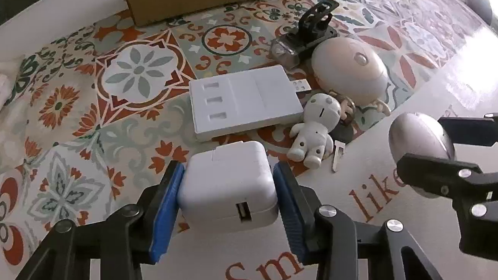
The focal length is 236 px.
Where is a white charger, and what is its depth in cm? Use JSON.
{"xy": [227, 184], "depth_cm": 9.6}
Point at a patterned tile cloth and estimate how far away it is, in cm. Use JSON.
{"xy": [139, 77], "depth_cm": 20.5}
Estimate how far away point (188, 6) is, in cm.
25.4
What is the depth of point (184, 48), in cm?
22.6
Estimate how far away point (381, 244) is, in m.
0.059
